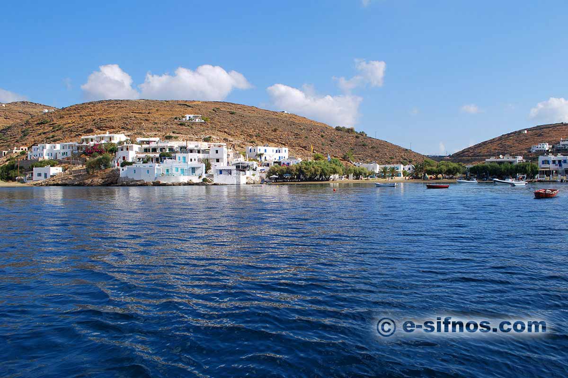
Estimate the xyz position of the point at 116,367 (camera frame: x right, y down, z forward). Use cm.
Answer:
(-322, 344, 770)

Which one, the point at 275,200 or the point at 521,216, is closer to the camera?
the point at 521,216

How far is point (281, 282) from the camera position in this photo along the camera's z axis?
1309cm

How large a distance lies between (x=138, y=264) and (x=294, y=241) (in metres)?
8.05

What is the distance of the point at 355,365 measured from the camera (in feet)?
25.2

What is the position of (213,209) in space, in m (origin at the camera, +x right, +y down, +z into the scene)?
(-6.64, 1.89, 37.56)

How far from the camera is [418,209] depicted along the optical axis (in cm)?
3759

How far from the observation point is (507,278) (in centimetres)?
1341

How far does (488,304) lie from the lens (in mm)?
10820

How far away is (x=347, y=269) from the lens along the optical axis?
1462 cm

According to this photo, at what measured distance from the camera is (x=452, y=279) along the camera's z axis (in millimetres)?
13078

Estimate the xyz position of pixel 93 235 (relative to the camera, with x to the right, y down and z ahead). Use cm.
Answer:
(-1066, 260, 2236)

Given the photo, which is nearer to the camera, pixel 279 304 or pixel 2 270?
pixel 279 304

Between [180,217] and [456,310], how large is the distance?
24.2m

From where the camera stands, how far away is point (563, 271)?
46.7 ft

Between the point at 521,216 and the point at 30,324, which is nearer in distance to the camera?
the point at 30,324

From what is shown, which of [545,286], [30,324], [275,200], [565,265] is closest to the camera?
[30,324]

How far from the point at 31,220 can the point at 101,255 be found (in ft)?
50.5

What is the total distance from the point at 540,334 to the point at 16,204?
155 feet

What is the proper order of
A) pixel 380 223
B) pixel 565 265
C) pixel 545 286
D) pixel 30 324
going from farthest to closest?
pixel 380 223 → pixel 565 265 → pixel 545 286 → pixel 30 324

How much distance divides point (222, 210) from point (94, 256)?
64.5ft

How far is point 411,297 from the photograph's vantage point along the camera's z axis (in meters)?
11.3

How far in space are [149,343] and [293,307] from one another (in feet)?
12.6
